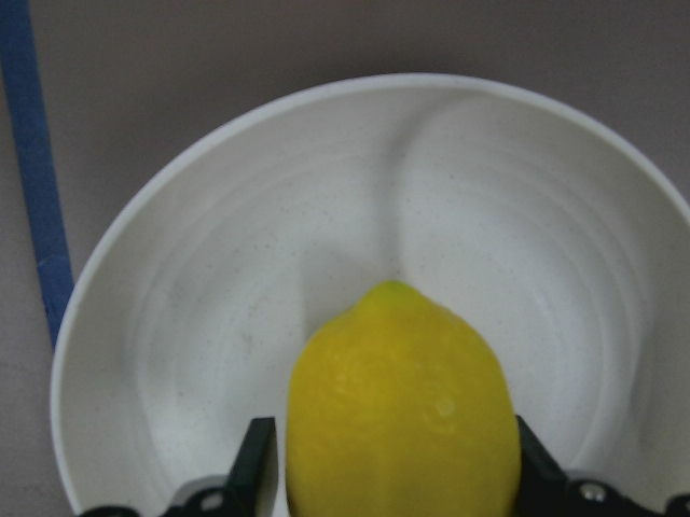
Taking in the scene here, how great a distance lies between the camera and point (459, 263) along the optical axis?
157 millimetres

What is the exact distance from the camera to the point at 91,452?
0.146m

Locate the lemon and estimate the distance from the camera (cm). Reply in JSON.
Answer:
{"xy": [394, 421], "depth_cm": 11.2}

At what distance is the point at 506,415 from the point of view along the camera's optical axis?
12.5 centimetres

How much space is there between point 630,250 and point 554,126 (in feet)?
0.158

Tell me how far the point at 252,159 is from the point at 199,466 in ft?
0.340

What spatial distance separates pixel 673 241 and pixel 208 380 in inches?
5.72

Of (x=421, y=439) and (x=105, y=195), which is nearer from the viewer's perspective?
(x=421, y=439)

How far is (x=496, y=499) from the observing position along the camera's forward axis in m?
0.116

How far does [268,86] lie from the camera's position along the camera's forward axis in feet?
0.470

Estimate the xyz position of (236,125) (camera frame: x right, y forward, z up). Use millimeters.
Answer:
(-27, 121, 32)

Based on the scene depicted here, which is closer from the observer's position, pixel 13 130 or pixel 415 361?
pixel 415 361

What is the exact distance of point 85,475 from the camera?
0.145 m

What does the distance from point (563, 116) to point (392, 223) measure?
0.178ft

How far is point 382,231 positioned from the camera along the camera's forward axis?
0.500ft

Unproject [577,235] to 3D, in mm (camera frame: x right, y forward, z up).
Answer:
(70, 153, 7)

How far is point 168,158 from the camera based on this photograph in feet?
0.481

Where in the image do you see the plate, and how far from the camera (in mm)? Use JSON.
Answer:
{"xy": [271, 270], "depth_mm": 153}
